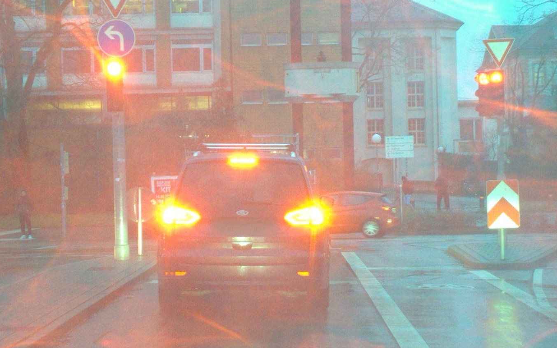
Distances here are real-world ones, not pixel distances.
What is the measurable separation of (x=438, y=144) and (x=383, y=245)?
1.81 meters

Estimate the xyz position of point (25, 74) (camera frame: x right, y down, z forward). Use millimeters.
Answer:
(-3975, -1549, 22237)

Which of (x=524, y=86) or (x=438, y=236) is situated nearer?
(x=438, y=236)

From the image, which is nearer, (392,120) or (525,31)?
(392,120)

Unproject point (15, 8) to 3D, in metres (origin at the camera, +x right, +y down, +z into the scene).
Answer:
(-4.10, -2.56, 22.15)

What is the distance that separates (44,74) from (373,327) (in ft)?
21.4

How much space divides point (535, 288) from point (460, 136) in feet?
8.69

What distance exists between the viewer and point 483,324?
22011mm

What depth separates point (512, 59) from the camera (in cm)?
2511

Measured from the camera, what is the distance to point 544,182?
22.0m

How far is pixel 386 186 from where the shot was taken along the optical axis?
22261 millimetres

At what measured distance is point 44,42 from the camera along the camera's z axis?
2228cm

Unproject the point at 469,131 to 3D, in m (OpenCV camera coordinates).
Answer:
(3.01, -0.67, 22.13)

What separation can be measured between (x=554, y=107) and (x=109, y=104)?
277 inches

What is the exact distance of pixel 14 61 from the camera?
2222cm

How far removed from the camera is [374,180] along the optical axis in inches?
879

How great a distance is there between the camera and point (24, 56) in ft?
72.9

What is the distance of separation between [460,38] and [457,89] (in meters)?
0.78

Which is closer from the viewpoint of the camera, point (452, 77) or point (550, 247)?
point (550, 247)

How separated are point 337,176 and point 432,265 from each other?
82.0 inches

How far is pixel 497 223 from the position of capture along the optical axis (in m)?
22.1
